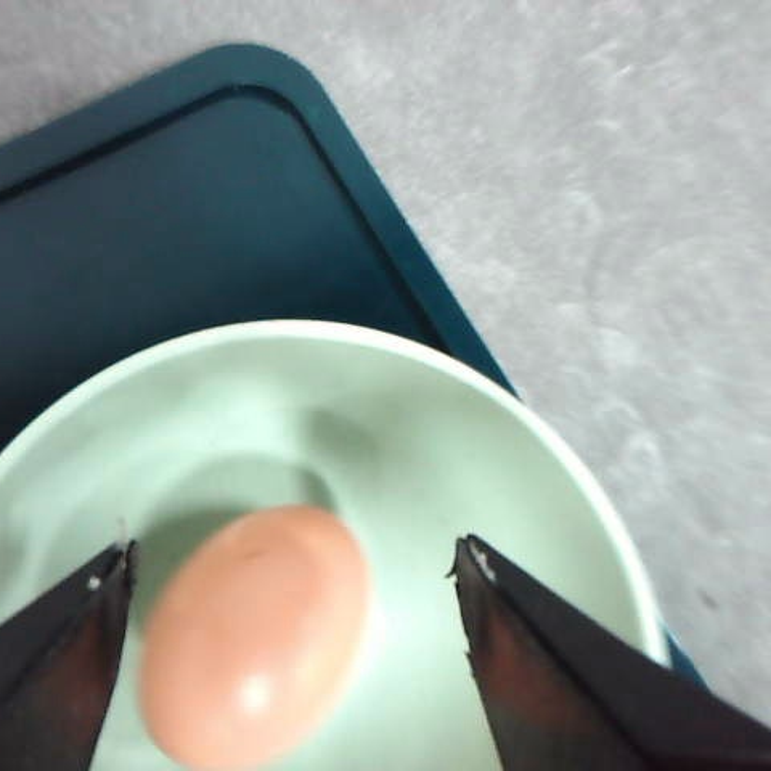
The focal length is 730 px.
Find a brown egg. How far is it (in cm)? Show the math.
Pixel: (252, 635)
Opposite edges: (163, 591), (344, 682)
Size in the image = √((344 − 163)² + (682 − 591)²) = 203 px
Actual size ≈ 4.4 cm
Distance = focal length × actual size ÷ size in the image = 730 × 4.4 ÷ 203 = 15.8 cm
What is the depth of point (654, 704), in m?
0.078
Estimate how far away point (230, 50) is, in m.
0.210
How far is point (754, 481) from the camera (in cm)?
21.4
